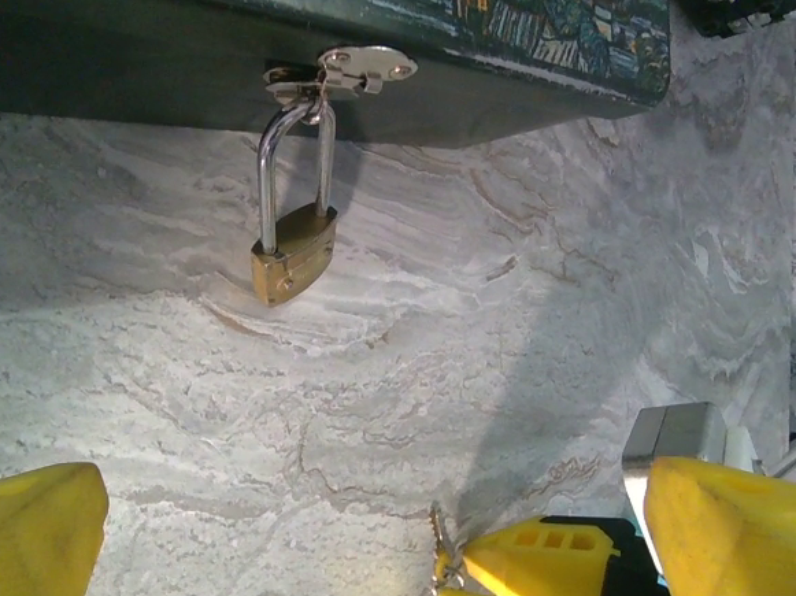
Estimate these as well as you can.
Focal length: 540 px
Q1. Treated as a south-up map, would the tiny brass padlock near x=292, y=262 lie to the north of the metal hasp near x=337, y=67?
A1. yes

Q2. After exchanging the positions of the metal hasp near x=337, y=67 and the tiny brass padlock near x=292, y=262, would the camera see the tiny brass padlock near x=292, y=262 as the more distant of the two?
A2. no

